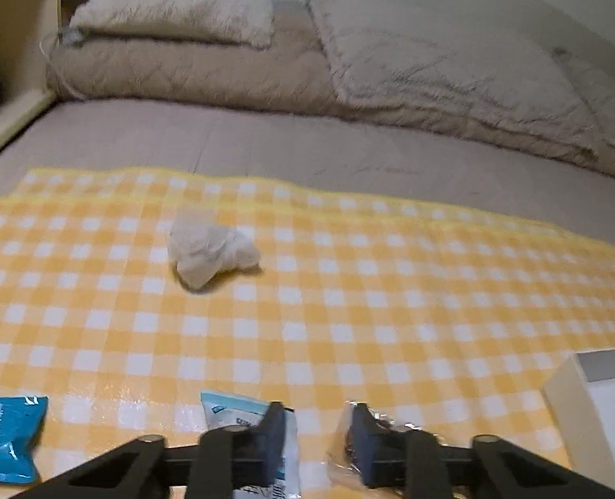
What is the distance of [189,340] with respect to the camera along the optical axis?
0.893ft

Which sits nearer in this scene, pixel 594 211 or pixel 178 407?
pixel 178 407

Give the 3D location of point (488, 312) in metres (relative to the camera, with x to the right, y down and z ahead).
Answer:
(0.177, 0.056, 0.352)

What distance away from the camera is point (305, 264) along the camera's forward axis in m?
0.363

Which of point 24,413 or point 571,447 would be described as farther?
point 571,447

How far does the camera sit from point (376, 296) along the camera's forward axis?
0.347 m

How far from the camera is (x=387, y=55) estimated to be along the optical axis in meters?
0.671

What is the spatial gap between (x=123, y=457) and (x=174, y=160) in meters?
0.442

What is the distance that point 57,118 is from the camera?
538 mm

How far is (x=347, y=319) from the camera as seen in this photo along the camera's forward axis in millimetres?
321

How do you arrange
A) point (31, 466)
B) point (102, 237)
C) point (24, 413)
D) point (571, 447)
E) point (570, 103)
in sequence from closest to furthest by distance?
point (31, 466) → point (24, 413) → point (571, 447) → point (102, 237) → point (570, 103)

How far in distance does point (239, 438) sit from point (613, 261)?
63.1 centimetres

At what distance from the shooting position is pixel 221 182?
1.434ft

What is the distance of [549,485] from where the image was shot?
0.187 ft

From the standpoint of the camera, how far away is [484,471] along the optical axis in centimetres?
7.1

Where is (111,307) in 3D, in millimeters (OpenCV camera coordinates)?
(-153, 40, 277)

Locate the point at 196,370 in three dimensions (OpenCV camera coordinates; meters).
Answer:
(-0.077, 0.081, 0.253)

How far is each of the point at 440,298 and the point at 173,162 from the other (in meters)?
0.349

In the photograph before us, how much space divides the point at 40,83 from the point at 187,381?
678mm

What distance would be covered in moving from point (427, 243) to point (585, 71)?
1.028 meters

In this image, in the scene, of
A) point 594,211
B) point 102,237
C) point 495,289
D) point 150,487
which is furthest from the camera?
point 594,211

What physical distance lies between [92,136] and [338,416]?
0.501 meters

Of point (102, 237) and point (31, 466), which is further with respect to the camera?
point (102, 237)
